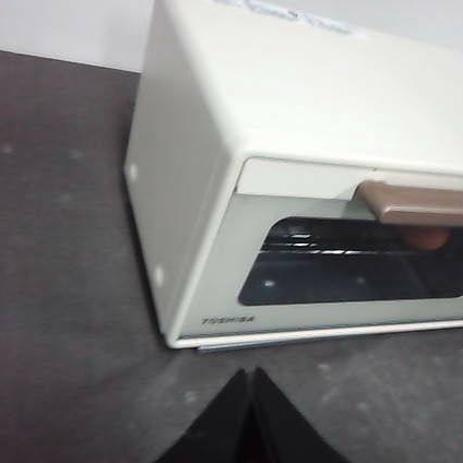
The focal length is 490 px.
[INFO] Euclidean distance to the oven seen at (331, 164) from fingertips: 17 cm
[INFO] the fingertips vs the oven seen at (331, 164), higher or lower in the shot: lower
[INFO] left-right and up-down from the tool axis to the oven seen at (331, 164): 4 cm to the right, 3 cm up
